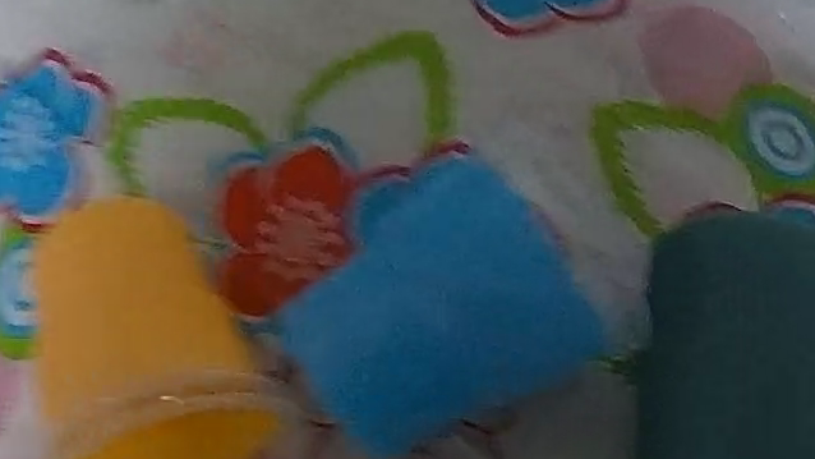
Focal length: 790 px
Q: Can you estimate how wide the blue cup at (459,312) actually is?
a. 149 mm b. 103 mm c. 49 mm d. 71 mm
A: d.
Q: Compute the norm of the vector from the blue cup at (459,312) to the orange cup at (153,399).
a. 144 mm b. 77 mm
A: b.
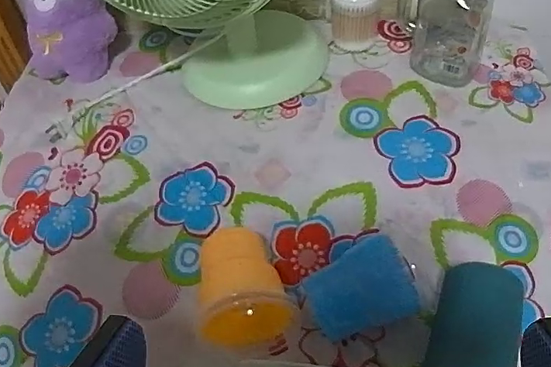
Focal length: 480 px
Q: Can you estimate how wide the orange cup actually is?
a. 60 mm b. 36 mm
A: a.
